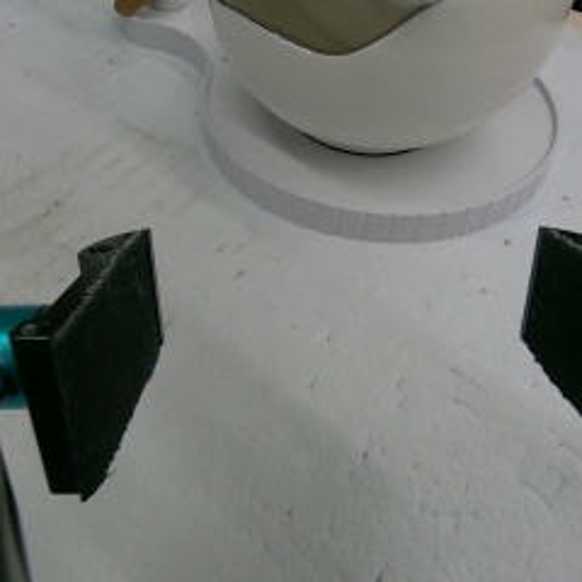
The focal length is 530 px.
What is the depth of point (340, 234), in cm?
21.0
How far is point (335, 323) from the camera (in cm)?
18.5
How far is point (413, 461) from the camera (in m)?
0.156
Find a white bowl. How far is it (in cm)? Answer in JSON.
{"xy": [391, 95], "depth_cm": 17.2}
